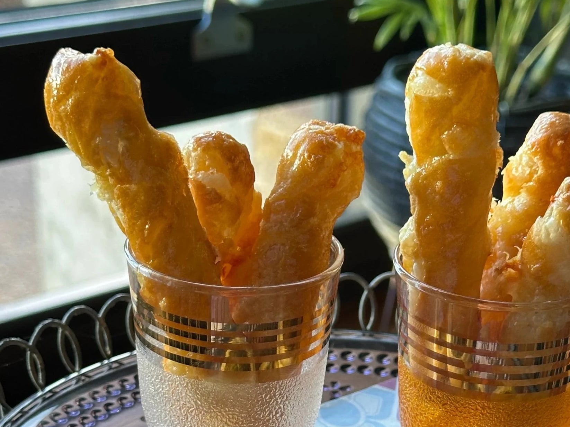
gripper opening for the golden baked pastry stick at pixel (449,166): 30 mm
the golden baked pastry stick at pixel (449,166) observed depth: 453 mm
